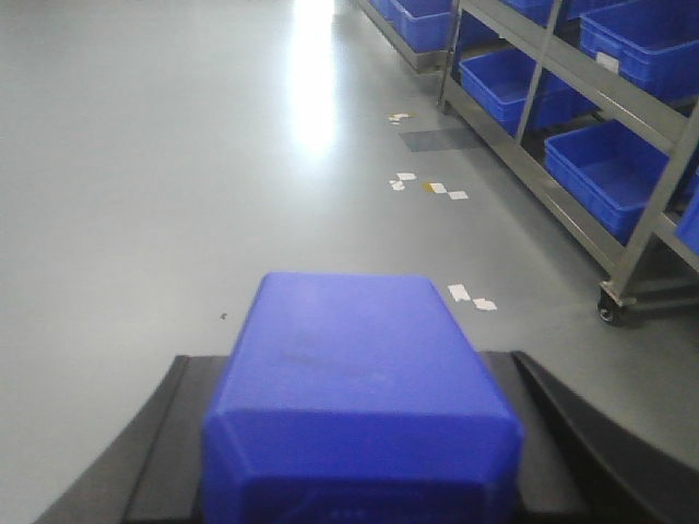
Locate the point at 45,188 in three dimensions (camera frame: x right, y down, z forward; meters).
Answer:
(-1.040, -0.192, 1.874)

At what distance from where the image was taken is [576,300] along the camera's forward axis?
1.597 metres

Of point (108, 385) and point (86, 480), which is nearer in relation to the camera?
point (86, 480)

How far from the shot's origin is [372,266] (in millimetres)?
1669

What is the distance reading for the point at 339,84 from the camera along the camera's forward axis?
2704 millimetres

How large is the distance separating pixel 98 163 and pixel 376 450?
2174mm

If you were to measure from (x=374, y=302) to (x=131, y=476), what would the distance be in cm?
5.1

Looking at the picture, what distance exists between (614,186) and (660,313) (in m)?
0.439

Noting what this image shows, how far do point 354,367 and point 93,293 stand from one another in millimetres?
1596

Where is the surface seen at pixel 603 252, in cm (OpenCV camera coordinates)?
(73.5, 2.5, 157.6)

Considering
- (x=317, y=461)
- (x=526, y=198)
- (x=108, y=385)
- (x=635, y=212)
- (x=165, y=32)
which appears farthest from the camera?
(x=165, y=32)

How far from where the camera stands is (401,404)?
0.078 metres

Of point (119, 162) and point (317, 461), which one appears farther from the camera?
point (119, 162)

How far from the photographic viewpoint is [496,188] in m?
2.051

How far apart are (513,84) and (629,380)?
1409mm

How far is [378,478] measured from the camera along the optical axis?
0.069 meters

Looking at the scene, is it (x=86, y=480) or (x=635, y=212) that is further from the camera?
(x=635, y=212)

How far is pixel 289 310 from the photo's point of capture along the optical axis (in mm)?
102

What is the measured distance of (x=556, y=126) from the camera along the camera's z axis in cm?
217.2

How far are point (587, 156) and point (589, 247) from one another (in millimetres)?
388

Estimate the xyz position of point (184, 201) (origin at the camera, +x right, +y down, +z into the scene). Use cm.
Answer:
(-56.7, -14.7, 186.7)

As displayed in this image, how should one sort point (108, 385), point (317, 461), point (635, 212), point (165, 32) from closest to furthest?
point (317, 461) → point (108, 385) → point (635, 212) → point (165, 32)

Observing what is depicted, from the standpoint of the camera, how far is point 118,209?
1.812 meters
